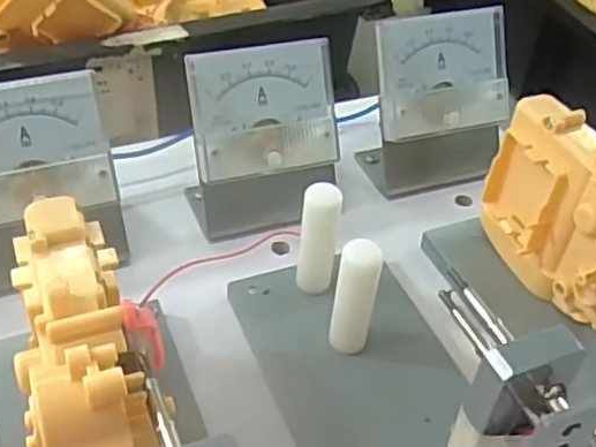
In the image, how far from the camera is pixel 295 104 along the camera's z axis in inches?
13.16

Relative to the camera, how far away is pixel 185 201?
36.0 centimetres

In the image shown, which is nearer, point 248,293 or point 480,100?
point 248,293

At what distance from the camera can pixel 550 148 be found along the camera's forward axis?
290mm

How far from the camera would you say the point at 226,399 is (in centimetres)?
28.3

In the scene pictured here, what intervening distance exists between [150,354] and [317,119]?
16.5cm

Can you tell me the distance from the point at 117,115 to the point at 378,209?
193mm

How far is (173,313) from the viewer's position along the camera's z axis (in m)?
0.31

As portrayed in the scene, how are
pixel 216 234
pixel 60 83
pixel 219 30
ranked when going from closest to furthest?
pixel 60 83, pixel 216 234, pixel 219 30

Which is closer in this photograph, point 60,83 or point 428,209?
point 60,83

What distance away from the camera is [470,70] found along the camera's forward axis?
1.195 ft

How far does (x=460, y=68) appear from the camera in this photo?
362 millimetres

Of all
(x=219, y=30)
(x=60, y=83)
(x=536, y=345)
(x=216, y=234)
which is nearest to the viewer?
(x=536, y=345)

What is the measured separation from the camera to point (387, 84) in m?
0.35

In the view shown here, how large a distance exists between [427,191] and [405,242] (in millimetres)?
38

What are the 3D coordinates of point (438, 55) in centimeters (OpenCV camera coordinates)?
(6.7, -8.0, 35.7)

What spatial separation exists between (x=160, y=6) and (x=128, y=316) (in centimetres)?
33.3

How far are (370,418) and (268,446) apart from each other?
0.04 meters

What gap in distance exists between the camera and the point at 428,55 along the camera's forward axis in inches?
13.99

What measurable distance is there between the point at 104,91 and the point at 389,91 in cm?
19.0

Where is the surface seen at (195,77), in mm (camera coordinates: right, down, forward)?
(-44, -63, 318)

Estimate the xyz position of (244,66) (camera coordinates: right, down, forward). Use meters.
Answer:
(-0.023, -0.069, 0.323)

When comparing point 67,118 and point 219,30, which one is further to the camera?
point 219,30
